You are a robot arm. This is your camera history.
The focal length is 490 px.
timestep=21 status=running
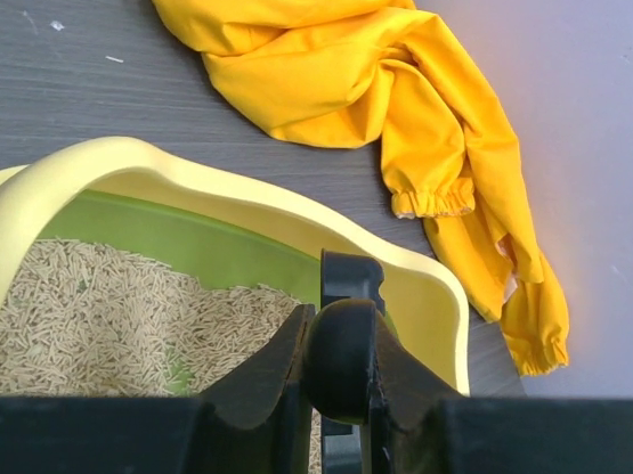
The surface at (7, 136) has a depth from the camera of 32 cm.
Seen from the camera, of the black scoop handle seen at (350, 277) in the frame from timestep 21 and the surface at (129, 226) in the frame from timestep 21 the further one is the surface at (129, 226) in the frame from timestep 21.
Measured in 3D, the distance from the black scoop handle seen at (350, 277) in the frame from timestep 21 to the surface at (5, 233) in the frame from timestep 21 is 12 cm.
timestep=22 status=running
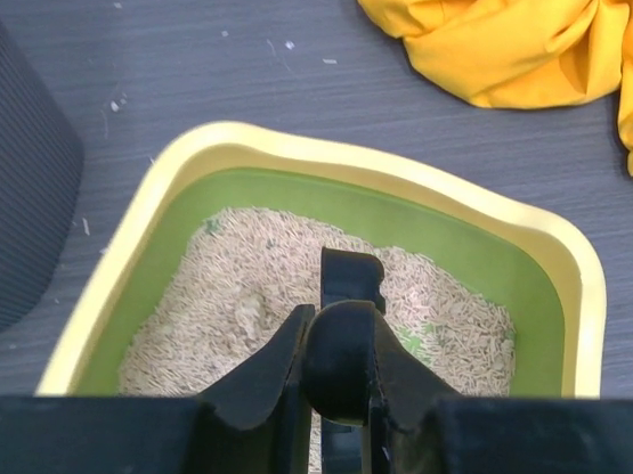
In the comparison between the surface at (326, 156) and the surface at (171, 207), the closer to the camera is the surface at (326, 156).
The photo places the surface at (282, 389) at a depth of 8 cm.
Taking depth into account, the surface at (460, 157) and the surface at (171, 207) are 24 cm apart.
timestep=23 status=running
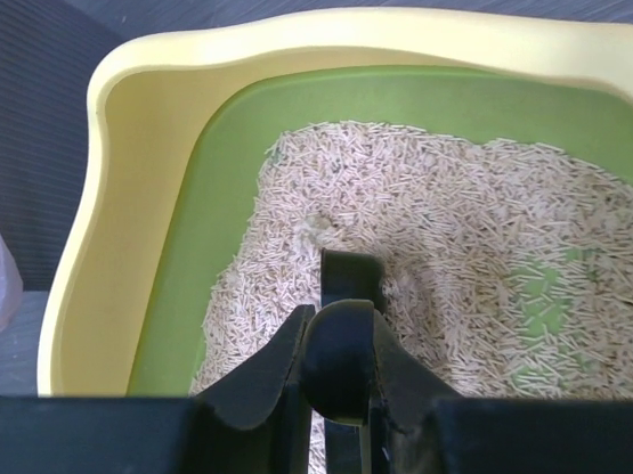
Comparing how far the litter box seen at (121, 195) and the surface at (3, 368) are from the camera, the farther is the surface at (3, 368).
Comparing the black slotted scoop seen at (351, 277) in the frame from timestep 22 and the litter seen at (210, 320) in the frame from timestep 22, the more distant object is the litter.
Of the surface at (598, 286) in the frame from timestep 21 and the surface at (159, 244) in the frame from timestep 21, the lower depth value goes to the surface at (159, 244) in the frame from timestep 21.
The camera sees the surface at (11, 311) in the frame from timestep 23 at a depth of 31 cm.
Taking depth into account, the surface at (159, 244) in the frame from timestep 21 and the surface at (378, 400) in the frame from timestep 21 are 24 cm apart.
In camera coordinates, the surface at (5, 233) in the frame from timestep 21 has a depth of 16 cm.
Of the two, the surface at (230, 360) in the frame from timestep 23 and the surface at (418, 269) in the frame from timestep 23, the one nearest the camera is the surface at (418, 269) in the frame from timestep 23.
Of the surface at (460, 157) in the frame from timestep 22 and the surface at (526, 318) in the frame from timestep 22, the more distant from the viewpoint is the surface at (460, 157) in the frame from timestep 22.
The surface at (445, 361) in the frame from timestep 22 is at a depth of 33 cm.
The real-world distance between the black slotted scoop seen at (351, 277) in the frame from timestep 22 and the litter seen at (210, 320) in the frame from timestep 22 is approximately 17 cm.
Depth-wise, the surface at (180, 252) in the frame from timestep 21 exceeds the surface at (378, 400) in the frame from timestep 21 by 23 cm.
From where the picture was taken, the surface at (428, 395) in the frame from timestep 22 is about 8 cm away.
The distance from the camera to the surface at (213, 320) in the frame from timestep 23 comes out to 31 cm.
